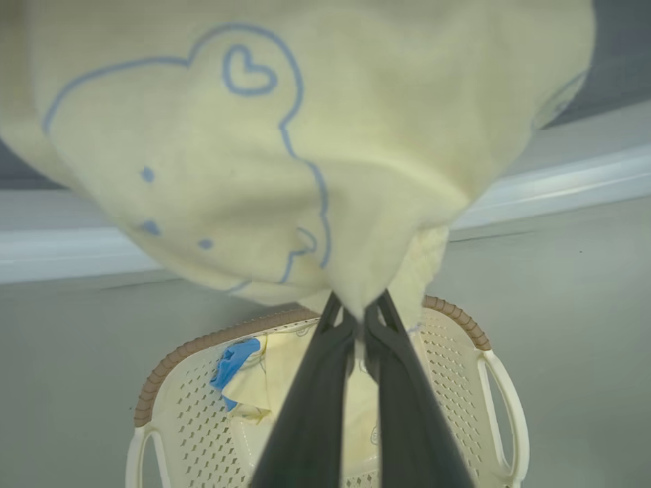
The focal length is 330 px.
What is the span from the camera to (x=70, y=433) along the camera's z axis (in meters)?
0.421

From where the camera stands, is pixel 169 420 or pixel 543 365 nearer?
pixel 169 420

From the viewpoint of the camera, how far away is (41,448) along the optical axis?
1.378 ft

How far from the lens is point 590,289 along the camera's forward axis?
0.423m

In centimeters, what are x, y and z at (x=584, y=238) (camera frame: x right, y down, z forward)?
(36.5, -0.8, 42.7)

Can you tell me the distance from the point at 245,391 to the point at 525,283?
1.258 ft

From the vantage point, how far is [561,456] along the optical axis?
41.1cm

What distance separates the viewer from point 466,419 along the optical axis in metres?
0.271

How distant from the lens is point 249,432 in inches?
15.64

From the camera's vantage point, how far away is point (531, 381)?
1.366ft

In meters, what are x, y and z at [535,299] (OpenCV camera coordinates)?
(0.285, 0.077, 0.423)

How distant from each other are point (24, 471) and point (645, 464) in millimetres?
821

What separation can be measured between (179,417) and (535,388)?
1.405 feet

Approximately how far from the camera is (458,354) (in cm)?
27.7

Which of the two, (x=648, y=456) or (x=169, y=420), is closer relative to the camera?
(x=169, y=420)

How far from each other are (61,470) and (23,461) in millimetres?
49

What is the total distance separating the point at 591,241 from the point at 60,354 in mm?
712

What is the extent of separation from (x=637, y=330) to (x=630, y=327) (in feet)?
0.037

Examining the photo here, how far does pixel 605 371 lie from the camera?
0.417 meters

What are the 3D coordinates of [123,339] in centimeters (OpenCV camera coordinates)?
(-24.4, 11.6, 42.6)
